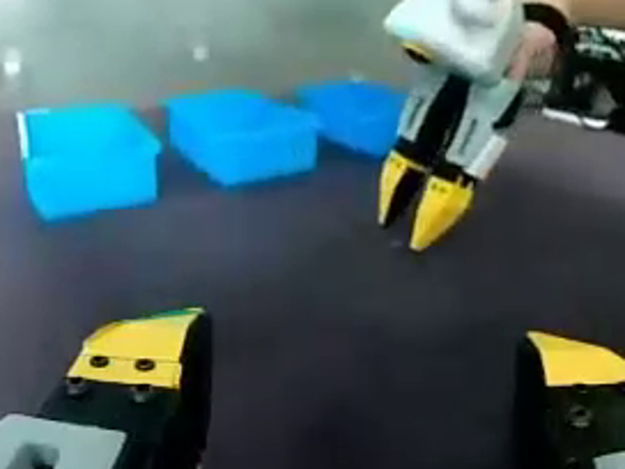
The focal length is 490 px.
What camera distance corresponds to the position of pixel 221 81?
768 millimetres

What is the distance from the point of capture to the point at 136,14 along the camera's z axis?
0.64 metres

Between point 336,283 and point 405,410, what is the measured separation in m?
0.11

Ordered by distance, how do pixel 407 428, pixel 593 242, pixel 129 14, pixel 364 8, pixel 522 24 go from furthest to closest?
pixel 364 8, pixel 129 14, pixel 593 242, pixel 522 24, pixel 407 428

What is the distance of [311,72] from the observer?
2.832 ft

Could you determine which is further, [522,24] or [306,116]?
[306,116]

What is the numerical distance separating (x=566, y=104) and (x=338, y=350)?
0.72 metres

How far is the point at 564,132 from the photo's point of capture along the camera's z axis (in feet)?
2.19

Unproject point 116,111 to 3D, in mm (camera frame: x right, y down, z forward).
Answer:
(-210, -119, 474)

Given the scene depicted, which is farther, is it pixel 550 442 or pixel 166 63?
pixel 166 63

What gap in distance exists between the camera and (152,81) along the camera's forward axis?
2.302 feet

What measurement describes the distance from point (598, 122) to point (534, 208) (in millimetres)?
396

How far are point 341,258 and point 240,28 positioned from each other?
21.58 inches

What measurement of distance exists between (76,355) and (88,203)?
17.4 centimetres

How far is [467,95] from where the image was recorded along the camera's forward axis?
1.098 feet

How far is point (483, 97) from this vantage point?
0.992 ft

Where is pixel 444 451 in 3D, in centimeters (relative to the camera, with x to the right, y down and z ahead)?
(5.3, 9.8, 19.5)

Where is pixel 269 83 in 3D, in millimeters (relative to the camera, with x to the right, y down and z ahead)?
(-77, -260, 823)

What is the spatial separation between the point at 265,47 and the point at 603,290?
673mm

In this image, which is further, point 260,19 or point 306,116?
point 260,19

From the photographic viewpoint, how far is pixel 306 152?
48.2cm

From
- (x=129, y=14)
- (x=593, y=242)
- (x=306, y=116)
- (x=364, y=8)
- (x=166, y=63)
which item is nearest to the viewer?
(x=593, y=242)

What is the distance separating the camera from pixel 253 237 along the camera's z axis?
36.5 cm
